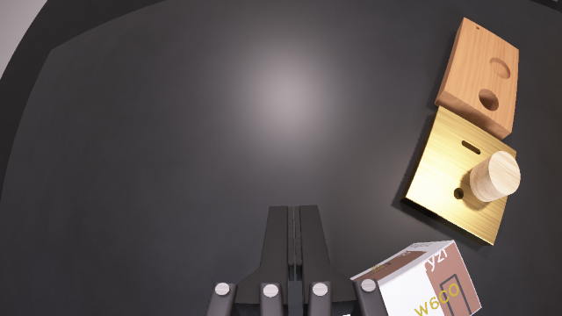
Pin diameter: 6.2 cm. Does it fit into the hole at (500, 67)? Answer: Nope.
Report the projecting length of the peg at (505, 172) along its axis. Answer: 3.3 cm.
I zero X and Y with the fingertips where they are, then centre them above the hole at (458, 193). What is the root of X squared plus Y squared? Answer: 13.5 cm.
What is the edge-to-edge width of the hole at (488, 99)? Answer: 2.6 cm.
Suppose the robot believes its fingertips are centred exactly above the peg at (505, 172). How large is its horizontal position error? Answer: 16.8 cm.
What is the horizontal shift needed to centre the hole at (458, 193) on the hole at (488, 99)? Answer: 10.5 cm.
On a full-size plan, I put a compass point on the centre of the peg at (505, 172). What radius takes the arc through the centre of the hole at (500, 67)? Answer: 13.9 cm.
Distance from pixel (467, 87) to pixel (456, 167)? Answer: 8.5 cm.
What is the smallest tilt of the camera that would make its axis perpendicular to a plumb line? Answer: 69 deg.
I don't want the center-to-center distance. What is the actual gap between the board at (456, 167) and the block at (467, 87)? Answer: 0.9 cm.
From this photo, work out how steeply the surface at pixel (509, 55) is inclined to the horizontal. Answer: 0 deg.
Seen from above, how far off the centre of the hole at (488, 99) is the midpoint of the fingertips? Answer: 22.0 cm.
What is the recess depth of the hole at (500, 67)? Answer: 0.5 cm.
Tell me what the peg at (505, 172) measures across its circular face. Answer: 3.6 cm.
